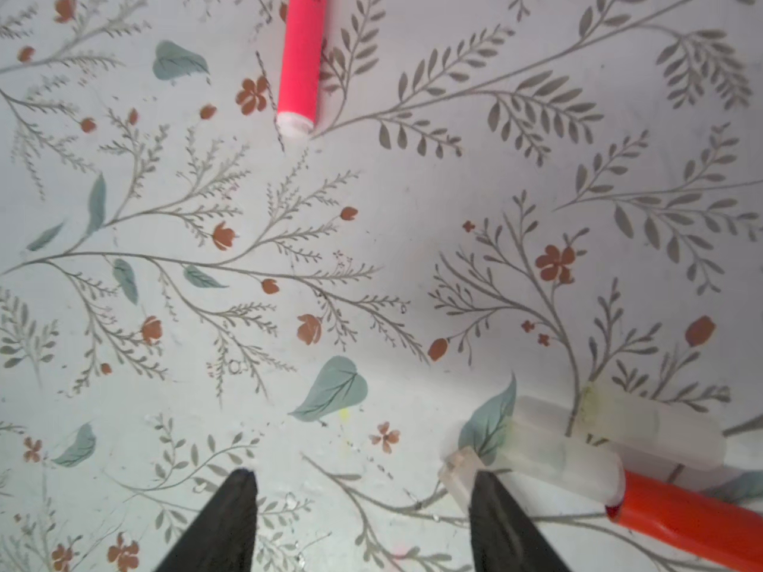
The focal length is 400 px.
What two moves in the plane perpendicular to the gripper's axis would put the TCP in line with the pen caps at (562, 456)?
Right: 6.7 cm / down: 2.3 cm.

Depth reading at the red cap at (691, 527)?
Approximately 11.5 cm.

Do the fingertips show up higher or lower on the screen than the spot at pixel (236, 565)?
Higher.

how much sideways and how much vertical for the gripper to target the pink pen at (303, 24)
Left: 2.2 cm / up: 9.7 cm.

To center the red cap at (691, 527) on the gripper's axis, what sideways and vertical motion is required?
Right: 9.6 cm / down: 2.8 cm.

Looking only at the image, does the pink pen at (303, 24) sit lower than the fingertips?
No.

